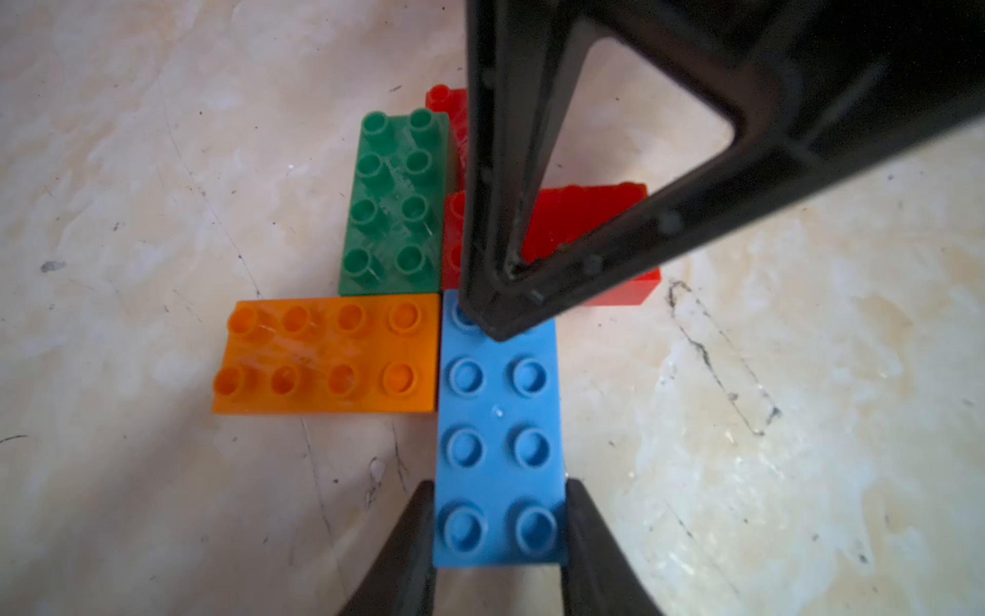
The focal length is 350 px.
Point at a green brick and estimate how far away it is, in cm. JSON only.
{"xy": [393, 204], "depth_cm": 11.0}
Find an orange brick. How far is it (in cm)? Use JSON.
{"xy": [324, 358], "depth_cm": 9.6}
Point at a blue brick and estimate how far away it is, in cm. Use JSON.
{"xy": [498, 417], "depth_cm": 8.6}
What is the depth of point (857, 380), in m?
0.12
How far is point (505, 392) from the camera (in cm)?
8.7
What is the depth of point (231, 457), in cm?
12.8
